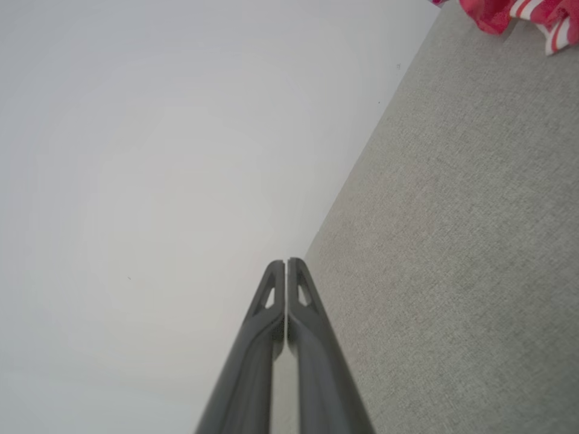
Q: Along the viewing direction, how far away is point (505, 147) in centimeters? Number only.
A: 19.3
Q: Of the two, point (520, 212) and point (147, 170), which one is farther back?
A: point (147, 170)
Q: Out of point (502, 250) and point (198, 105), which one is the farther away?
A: point (198, 105)
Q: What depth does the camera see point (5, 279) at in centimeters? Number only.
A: 69.1
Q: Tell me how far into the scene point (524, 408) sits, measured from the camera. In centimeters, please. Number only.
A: 14.3
